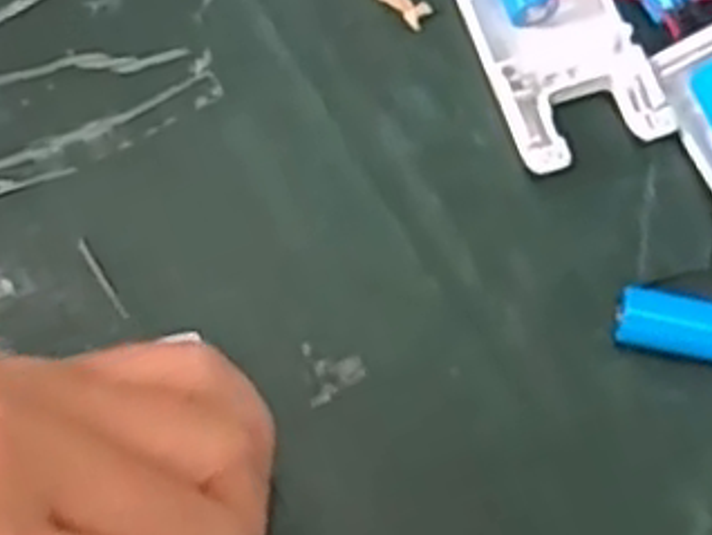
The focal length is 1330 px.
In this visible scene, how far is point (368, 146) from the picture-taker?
1.146ft

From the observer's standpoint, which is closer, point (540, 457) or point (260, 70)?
point (540, 457)

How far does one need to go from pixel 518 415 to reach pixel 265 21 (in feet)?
0.42

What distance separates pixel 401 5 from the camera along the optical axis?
14.22 inches

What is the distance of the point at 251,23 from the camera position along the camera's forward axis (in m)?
0.36

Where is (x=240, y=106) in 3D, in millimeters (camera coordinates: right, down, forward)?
(-31, -43, 353)

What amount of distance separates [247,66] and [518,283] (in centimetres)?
9.3

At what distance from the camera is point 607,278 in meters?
0.34

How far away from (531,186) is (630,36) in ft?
0.16

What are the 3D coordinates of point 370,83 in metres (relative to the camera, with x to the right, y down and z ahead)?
(0.004, -0.050, 0.358)

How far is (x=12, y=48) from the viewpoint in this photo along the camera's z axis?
35.5 cm

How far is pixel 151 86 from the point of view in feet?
1.16

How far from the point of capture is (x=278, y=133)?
0.35 meters

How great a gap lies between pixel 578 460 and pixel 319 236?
85 mm

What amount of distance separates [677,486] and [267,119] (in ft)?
0.46

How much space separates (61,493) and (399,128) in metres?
0.15

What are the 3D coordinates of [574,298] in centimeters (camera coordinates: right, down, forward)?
(5.5, 0.8, 33.6)

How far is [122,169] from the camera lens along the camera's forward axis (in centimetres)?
34.7

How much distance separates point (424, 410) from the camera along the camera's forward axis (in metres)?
0.33
